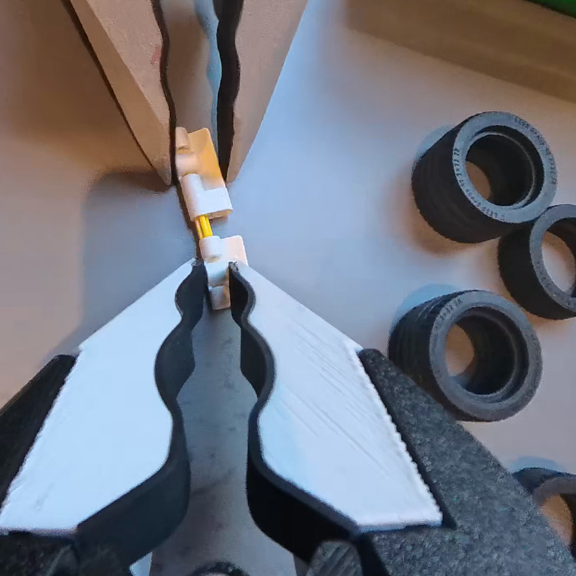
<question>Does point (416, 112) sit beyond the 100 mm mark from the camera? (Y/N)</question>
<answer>Y</answer>
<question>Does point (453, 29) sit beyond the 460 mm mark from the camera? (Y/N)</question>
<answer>N</answer>
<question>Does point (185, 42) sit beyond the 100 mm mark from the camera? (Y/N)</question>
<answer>Y</answer>
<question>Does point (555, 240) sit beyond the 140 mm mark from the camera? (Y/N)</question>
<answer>Y</answer>
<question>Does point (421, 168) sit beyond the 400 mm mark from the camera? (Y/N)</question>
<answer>N</answer>
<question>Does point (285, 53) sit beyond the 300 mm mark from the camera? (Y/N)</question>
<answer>N</answer>
